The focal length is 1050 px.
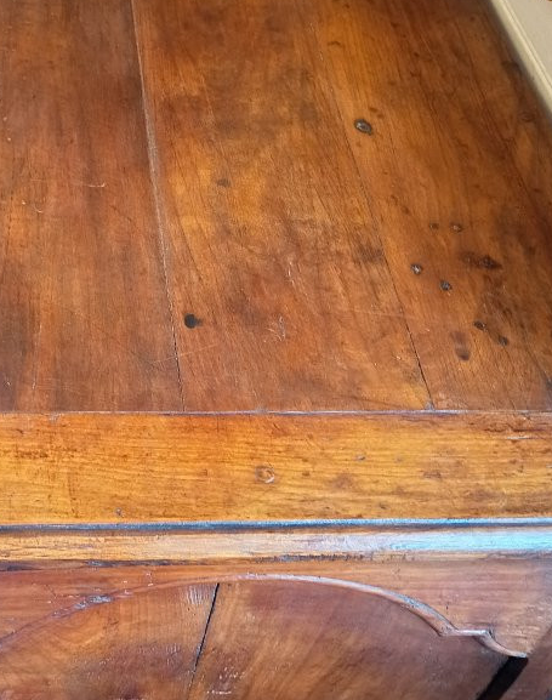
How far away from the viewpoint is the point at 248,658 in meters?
0.69

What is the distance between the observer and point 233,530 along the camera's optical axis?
54cm

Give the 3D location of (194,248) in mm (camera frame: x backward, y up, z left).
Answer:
(-657, 64, 51)

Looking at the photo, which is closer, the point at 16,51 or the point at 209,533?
the point at 209,533

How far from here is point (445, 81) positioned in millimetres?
837

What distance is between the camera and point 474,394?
614mm

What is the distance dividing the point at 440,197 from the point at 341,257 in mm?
108

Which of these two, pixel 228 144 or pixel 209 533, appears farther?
pixel 228 144

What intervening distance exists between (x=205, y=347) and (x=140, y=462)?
3.5 inches

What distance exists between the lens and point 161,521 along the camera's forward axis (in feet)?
1.73

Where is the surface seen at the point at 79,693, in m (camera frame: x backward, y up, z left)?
(-0.70, -0.23, 0.13)

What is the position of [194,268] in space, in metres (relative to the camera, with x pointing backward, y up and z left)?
(-0.64, 0.05, 0.05)

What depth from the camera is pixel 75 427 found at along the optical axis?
1.80 ft

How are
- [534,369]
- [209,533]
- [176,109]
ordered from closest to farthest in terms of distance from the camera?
[209,533] < [534,369] < [176,109]

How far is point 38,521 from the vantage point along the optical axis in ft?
1.68

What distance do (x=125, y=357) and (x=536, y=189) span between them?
0.34 m

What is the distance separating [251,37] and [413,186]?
0.20 m

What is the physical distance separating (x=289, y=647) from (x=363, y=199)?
301 mm

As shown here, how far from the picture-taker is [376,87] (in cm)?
82

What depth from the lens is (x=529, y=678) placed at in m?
0.74

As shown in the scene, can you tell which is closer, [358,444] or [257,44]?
[358,444]

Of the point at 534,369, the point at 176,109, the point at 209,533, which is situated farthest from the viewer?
the point at 176,109

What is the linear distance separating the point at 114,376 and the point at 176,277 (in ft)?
0.30
